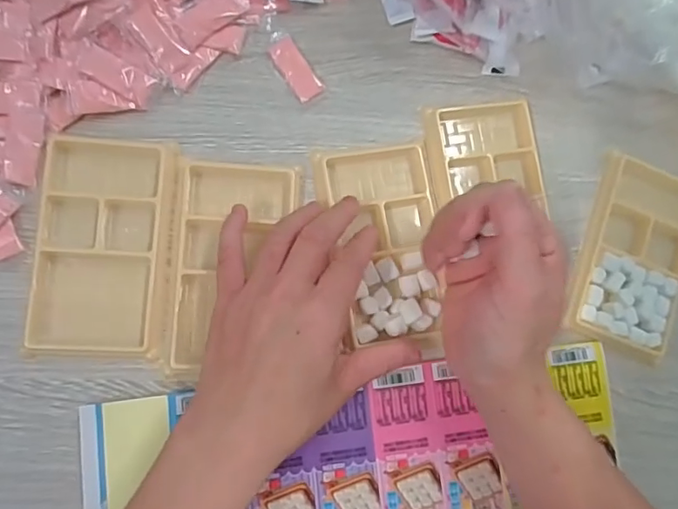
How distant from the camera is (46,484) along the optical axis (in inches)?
12.28

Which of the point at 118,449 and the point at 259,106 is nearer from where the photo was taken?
the point at 118,449

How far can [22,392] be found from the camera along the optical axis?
315 millimetres

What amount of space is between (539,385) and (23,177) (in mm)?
321

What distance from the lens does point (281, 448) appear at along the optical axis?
0.875 ft

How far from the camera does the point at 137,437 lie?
0.315 m

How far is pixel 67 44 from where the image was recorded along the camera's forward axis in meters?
0.339

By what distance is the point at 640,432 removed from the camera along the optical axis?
368 mm

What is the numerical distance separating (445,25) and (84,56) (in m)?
0.242

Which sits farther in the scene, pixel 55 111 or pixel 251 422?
pixel 55 111

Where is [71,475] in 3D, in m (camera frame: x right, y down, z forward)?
(-0.156, 0.128, 0.313)

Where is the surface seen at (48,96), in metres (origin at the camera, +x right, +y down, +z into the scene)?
(-0.180, -0.098, 0.334)

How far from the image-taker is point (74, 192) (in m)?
0.329

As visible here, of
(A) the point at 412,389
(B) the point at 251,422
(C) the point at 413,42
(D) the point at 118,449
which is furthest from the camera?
(C) the point at 413,42

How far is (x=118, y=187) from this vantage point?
336mm

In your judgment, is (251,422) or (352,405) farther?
(352,405)

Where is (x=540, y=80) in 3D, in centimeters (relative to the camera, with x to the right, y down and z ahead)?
(14.5, -12.5, 38.9)

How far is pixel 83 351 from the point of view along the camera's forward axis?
323 millimetres

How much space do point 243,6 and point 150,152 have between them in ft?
0.389

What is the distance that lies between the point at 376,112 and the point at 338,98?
0.093 feet

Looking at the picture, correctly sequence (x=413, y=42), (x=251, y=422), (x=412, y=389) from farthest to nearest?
1. (x=413, y=42)
2. (x=412, y=389)
3. (x=251, y=422)

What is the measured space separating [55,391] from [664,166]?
447 mm

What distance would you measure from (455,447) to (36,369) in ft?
0.854
